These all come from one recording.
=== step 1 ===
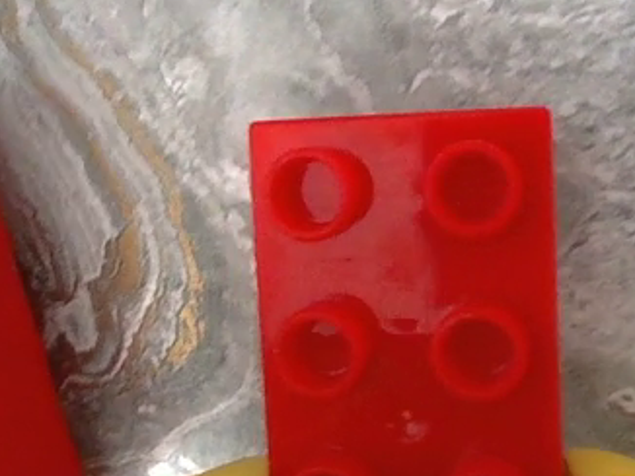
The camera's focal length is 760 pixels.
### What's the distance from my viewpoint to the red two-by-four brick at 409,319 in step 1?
Roughly 0.079 metres.

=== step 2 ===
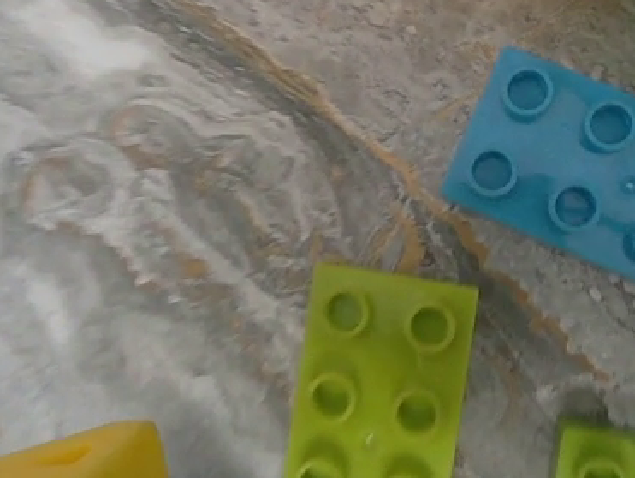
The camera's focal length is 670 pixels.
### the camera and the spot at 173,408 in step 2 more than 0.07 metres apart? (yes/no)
Yes.

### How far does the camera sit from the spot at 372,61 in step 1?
I'd say 0.096 metres.

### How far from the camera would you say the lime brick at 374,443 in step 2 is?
About 0.126 metres.

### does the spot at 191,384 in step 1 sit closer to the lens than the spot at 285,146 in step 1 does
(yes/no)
No.

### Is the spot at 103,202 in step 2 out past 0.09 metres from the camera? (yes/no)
Yes.

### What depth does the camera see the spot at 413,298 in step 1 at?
The depth is 0.078 metres.

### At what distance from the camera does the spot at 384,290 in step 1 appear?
0.079 metres or so.

